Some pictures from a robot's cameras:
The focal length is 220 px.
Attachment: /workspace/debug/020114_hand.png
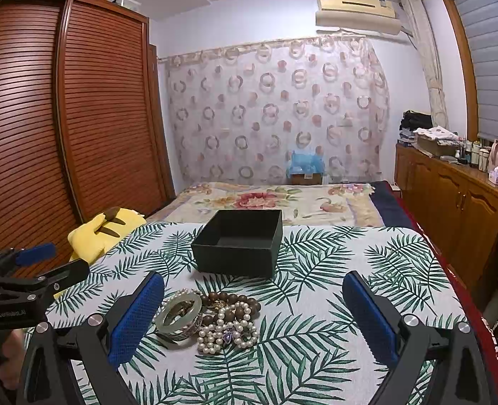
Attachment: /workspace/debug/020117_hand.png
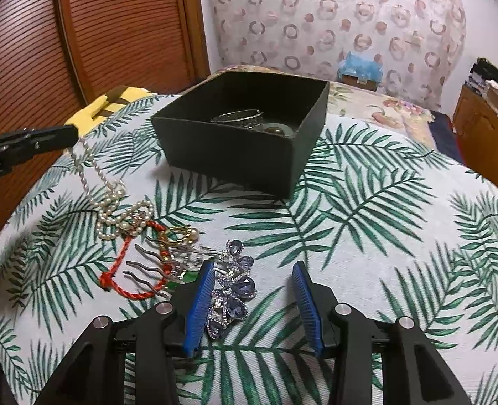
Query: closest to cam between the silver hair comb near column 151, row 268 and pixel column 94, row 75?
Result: silver hair comb near column 151, row 268
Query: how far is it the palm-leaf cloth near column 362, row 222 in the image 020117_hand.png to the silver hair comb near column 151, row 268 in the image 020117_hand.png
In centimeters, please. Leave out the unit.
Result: 15
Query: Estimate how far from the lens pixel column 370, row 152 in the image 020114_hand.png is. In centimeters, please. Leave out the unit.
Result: 192
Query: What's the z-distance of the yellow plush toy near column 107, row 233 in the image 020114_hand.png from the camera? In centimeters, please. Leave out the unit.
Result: 69
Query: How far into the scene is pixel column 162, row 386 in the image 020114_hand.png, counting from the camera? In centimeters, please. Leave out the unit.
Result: 16
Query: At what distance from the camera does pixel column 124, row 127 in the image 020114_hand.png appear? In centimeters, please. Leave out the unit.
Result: 107
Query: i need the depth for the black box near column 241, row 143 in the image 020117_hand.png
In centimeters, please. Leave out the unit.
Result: 14
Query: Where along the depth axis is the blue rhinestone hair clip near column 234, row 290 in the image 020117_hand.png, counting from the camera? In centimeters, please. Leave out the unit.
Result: 12
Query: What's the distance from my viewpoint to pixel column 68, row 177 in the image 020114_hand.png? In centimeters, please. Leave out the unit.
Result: 73
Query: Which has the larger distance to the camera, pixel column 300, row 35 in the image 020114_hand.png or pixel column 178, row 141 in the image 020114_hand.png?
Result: pixel column 178, row 141 in the image 020114_hand.png
